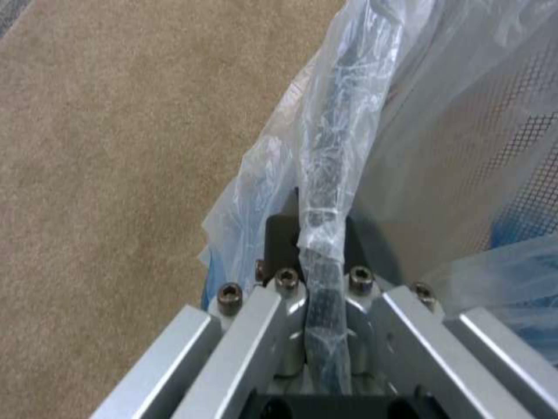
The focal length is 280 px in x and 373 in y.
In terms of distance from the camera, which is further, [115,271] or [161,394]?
[115,271]

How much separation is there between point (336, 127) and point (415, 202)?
15.1cm

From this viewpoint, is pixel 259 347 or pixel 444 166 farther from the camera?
pixel 444 166

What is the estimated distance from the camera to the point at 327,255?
0.098 metres

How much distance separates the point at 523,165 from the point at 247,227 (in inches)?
7.23

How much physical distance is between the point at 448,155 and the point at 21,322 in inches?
17.79

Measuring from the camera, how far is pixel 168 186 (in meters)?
0.398

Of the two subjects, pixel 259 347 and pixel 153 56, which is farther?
pixel 153 56

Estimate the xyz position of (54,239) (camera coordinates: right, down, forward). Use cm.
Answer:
(-28.2, 2.5, 35.3)

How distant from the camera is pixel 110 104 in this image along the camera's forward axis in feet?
1.364

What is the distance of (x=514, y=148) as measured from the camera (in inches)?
7.34

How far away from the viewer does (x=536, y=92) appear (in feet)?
0.542

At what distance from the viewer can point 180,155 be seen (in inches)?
16.32

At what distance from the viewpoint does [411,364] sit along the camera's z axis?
76 millimetres

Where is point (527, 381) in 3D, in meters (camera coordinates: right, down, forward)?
(0.055, 0.028, 0.063)

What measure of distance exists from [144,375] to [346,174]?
7.8 cm

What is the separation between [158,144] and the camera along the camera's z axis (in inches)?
16.25
